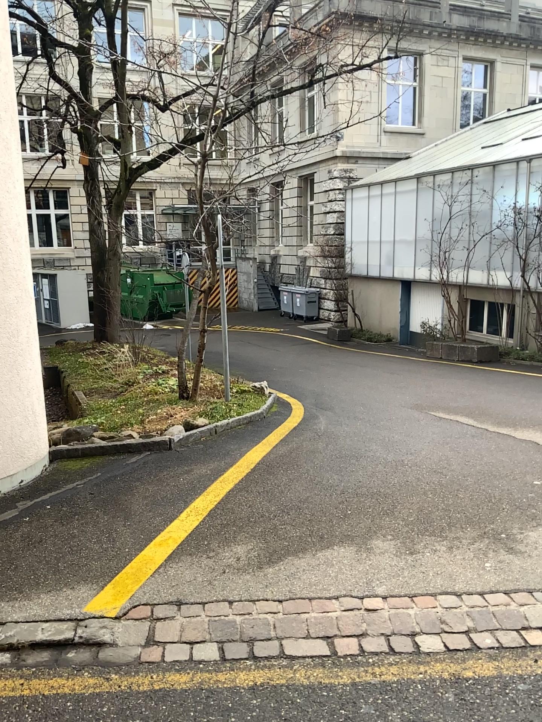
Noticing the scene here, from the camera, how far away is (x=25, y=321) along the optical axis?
4230 millimetres

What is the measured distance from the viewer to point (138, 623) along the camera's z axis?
2541 millimetres

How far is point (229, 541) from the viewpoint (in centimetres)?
327

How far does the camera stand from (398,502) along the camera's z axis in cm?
387

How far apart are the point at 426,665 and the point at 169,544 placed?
1.46 metres

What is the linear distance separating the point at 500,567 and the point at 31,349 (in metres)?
3.30

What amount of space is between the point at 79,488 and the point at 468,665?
270 cm

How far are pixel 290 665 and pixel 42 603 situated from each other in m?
1.15

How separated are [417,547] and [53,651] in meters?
1.85

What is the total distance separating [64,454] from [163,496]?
131 cm

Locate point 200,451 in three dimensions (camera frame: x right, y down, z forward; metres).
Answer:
(-0.57, 0.81, 4.95)

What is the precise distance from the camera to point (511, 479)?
4312mm

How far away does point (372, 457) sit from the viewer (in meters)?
4.90

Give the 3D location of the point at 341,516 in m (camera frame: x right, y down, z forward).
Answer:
(0.44, 0.99, 3.64)

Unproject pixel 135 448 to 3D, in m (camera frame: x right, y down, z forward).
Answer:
(-1.12, 0.79, 5.00)

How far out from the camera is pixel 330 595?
2756 millimetres

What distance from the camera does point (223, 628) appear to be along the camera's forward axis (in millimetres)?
2518

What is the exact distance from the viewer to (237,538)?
3.31 meters
